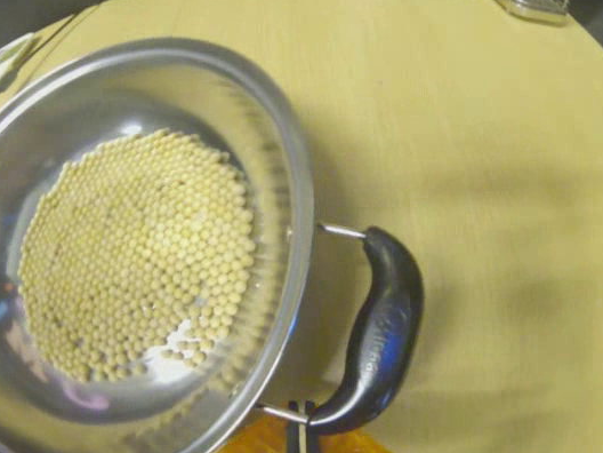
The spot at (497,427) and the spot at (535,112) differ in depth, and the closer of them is the spot at (497,427).
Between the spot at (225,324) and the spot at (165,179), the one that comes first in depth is the spot at (225,324).
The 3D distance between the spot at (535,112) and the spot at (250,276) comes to 24.5 cm.
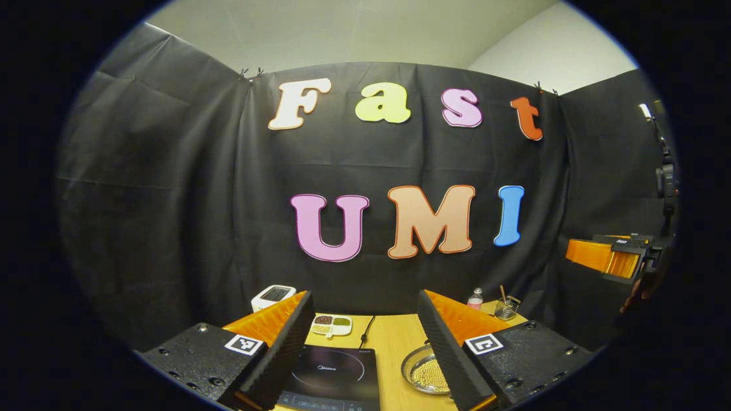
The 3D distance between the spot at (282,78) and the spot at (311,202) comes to 76.1 cm.
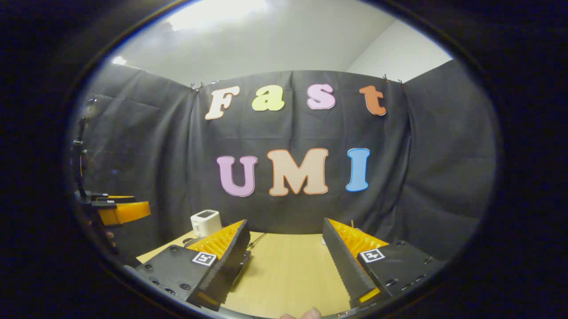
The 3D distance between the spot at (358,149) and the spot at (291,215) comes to 64.8 cm.
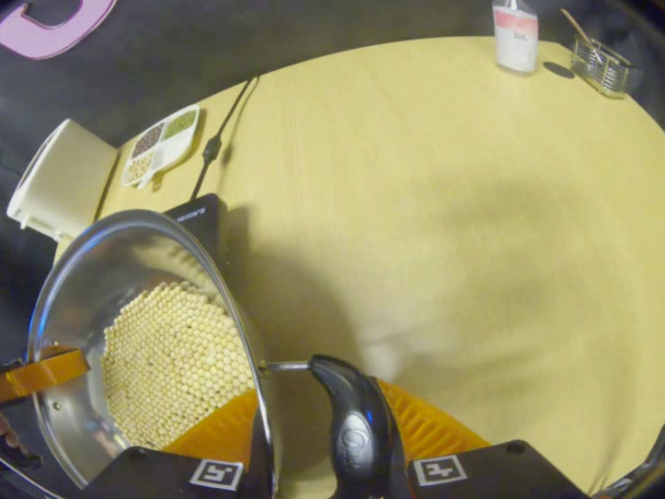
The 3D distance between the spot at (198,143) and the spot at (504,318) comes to 34.8 cm.
